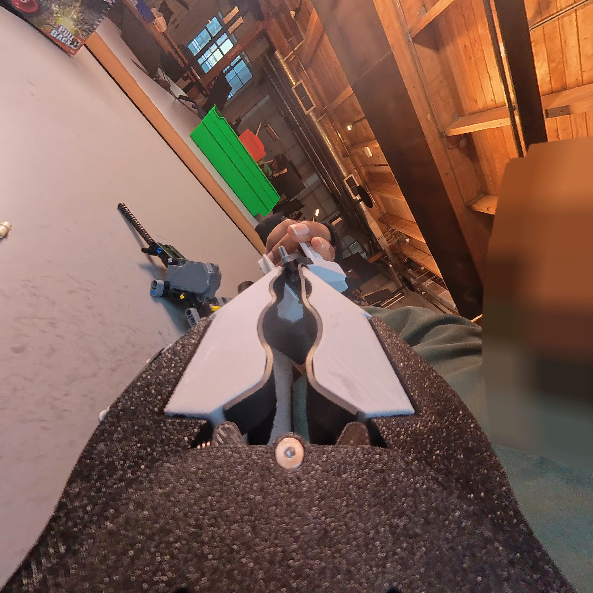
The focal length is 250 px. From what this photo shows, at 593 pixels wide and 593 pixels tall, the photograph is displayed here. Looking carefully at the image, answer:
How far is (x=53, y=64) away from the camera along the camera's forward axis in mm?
333

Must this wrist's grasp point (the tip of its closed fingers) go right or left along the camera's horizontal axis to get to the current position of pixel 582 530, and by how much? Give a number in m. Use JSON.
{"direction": "right", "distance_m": 0.205}

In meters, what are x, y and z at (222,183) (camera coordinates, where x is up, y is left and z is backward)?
(0.304, 0.198, -0.669)

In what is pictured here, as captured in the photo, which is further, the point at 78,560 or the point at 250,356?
the point at 250,356

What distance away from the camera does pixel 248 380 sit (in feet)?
0.236

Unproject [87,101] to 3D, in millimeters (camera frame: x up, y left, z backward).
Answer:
(275, 295, -352)

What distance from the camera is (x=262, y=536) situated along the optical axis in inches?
1.63

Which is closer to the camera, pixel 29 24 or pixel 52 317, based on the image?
pixel 52 317

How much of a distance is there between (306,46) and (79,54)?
6418 millimetres

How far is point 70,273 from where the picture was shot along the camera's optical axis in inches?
6.81

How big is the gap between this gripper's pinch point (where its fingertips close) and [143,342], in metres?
0.133

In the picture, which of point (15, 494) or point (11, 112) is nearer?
point (15, 494)

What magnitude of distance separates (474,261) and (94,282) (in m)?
5.339

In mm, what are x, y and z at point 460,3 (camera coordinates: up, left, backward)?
(3058, -1710, -2597)

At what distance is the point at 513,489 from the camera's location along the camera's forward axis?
0.671 ft

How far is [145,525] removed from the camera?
1.67 inches

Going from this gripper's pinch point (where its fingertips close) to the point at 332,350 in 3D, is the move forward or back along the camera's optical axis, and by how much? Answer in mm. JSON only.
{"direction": "back", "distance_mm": 70}

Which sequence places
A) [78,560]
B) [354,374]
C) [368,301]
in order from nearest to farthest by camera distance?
[78,560], [354,374], [368,301]

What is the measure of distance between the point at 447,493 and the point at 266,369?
1.95 inches

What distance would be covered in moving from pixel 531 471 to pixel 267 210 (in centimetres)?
75.3

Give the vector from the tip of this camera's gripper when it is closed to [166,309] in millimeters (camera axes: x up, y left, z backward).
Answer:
(-27, 123, -82)

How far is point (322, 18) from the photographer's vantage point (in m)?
3.480

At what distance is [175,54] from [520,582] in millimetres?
4847

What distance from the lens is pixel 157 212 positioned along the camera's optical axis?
1.095ft

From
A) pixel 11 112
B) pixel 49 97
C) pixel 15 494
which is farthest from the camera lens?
pixel 49 97

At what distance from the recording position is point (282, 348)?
16.02 inches

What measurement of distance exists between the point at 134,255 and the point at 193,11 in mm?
5817
